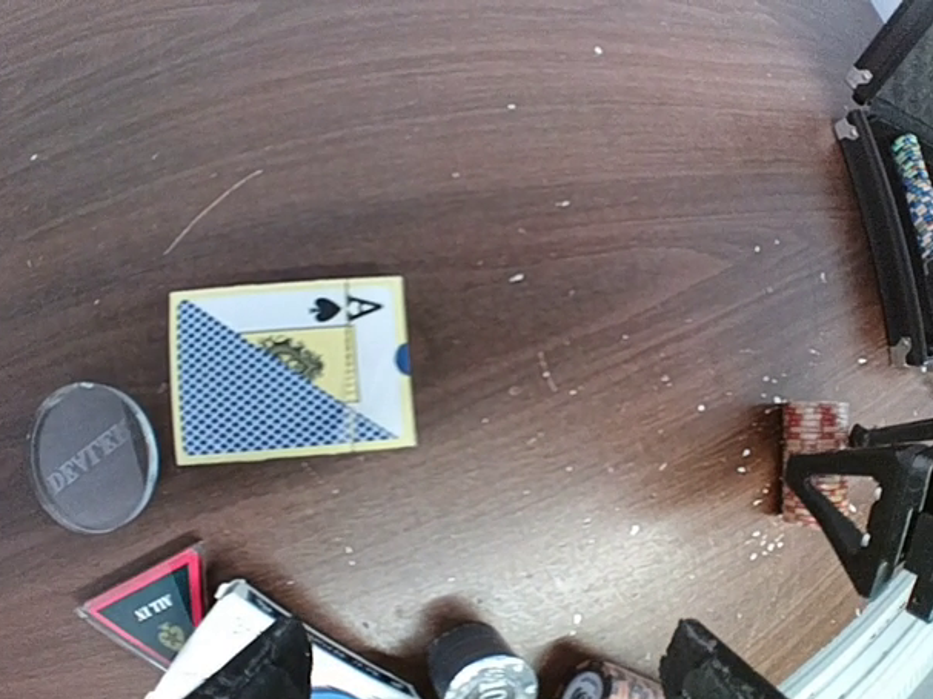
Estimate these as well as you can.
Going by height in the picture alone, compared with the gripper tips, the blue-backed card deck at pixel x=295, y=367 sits higher.
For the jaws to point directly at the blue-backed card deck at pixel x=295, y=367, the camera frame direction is up.
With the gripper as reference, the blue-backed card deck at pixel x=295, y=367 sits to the left.
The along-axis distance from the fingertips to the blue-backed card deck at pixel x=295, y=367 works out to 4.1 in.
